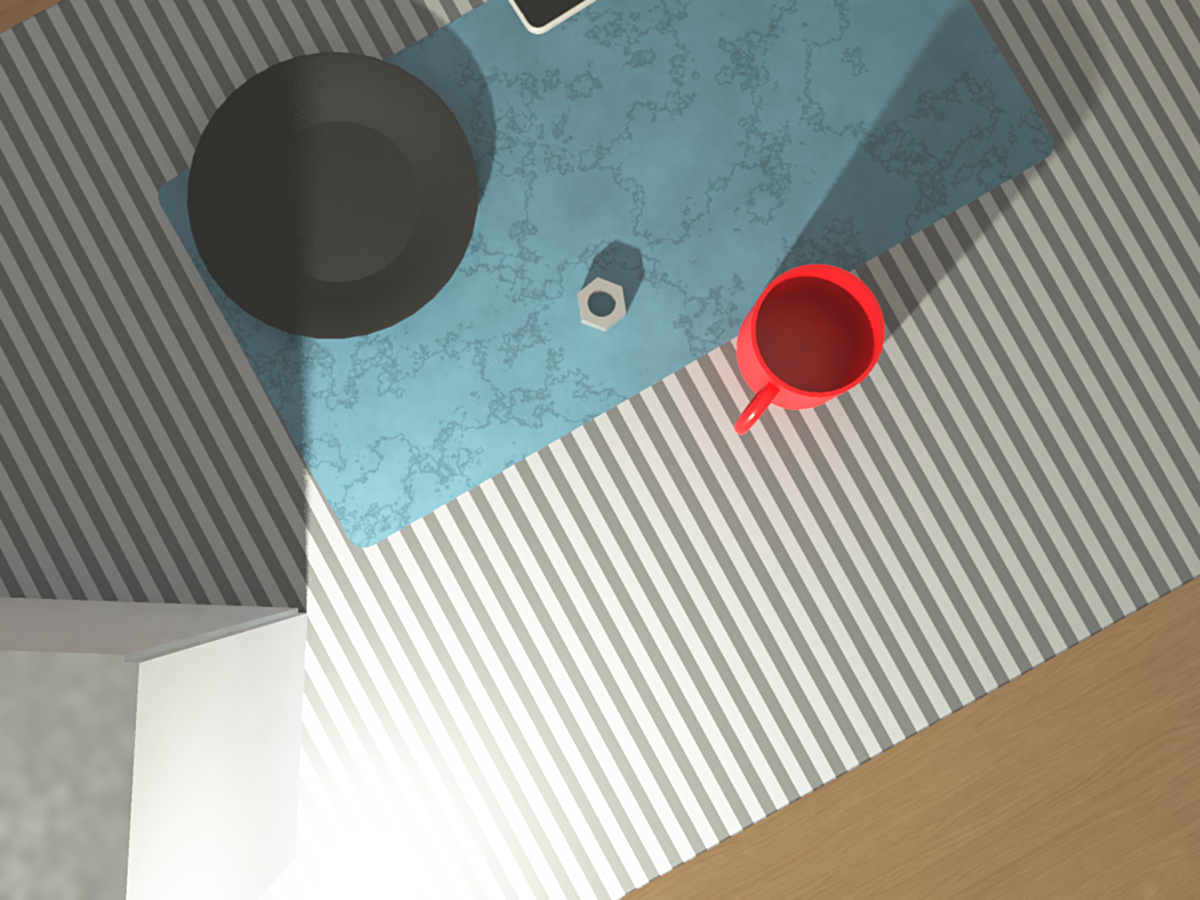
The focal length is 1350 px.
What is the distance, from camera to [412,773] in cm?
95.3

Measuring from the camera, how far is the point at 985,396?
3.180 ft

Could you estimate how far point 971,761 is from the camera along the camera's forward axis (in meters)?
1.89

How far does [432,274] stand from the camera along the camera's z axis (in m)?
0.95

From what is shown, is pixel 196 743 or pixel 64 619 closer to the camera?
pixel 196 743

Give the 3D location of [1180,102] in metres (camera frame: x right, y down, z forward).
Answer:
(0.423, -0.253, 0.982)

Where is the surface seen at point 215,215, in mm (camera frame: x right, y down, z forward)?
(-274, -167, 959)

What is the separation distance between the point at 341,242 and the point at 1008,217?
0.48 meters

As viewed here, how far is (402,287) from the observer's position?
95.9cm

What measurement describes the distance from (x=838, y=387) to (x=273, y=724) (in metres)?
0.45

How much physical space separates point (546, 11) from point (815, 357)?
31.7 cm

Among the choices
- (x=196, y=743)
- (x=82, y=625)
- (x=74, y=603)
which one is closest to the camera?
(x=196, y=743)

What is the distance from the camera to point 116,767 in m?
0.60

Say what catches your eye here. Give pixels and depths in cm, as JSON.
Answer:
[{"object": "mug", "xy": [808, 340], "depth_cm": 96.7}]

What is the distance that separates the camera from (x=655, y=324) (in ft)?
3.19

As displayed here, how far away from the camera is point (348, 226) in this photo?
0.97m

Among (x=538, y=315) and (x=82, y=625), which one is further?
(x=538, y=315)

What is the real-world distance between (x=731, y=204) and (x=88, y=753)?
58.5cm
